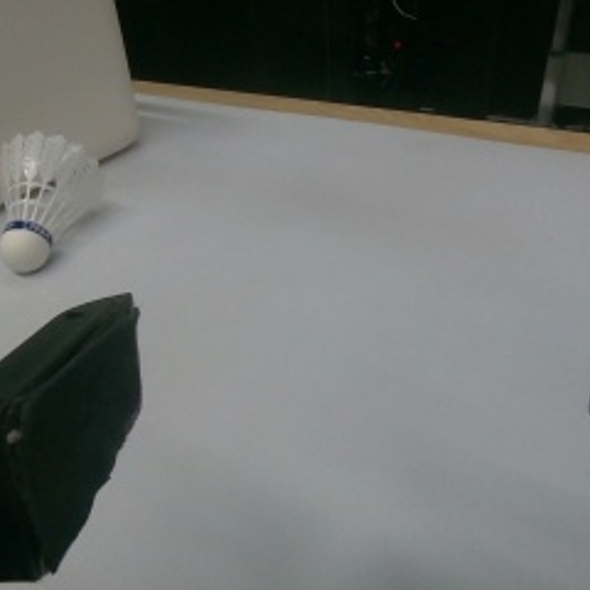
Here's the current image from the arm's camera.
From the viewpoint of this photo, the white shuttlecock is 31.2 cm away.
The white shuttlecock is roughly 5.2 cm across.
